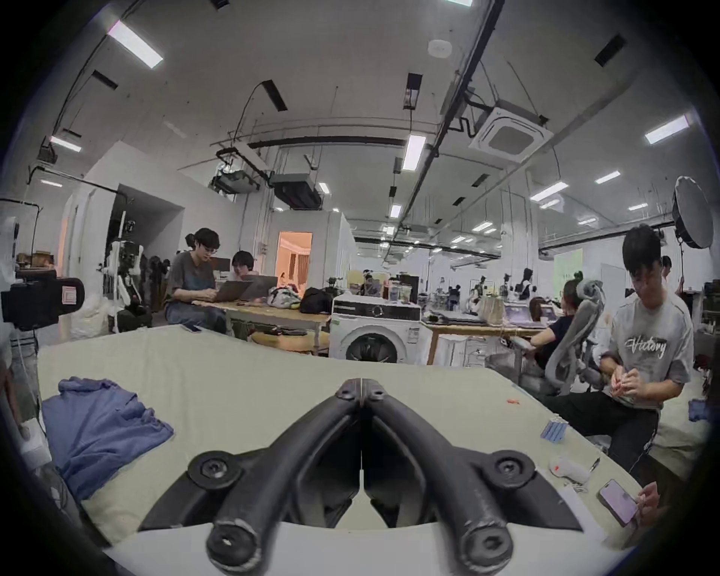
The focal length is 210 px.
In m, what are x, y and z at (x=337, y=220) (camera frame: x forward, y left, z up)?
(6.335, 0.680, 2.095)

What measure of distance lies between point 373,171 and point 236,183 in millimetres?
4617

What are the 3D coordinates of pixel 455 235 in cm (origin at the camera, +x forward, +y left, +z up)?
(810.3, -394.5, 219.4)

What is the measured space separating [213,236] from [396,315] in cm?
157.9

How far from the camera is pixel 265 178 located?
505.6 cm

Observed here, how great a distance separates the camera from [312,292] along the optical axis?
1.417 m

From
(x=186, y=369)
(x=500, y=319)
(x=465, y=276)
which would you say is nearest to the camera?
(x=186, y=369)

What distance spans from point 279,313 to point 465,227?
8655mm

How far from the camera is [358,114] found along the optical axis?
415.6 cm

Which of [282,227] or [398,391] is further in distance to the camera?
[282,227]

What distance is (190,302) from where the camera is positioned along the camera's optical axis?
4.466 feet

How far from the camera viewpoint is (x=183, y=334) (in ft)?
3.124

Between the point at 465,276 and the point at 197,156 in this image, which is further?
the point at 465,276

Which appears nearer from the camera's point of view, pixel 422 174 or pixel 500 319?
pixel 500 319

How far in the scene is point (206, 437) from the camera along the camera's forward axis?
326 millimetres

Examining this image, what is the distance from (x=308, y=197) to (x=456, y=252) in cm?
581.5

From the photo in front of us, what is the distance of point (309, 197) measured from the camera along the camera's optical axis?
549.0cm

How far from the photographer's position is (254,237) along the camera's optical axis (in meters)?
5.611

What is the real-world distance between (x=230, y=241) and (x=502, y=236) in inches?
328.70

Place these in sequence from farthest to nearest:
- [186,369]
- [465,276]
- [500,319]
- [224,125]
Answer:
[465,276] > [224,125] > [500,319] > [186,369]

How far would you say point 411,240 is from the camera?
27.462 ft

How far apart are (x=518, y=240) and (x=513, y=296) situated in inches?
95.08

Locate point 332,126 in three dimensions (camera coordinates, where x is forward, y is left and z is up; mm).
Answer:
(4326, 685, 4054)
